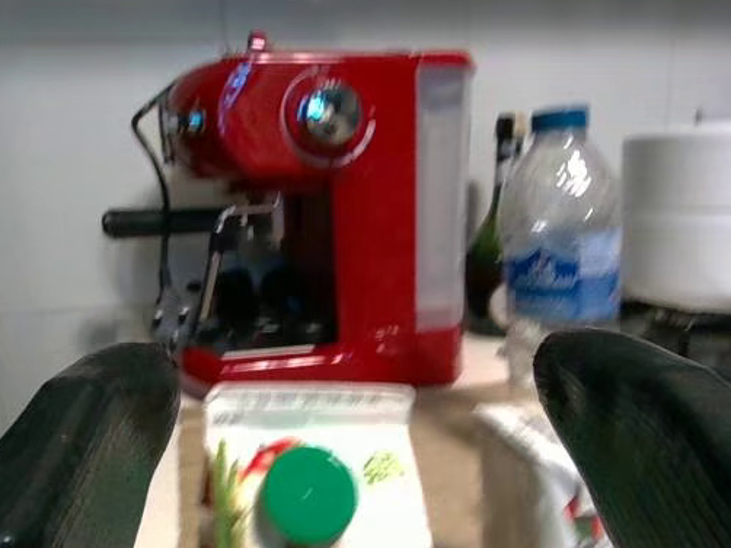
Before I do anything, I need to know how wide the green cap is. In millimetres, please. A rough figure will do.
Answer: The green cap: about 29mm.
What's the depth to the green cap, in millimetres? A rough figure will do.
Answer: Around 179mm.
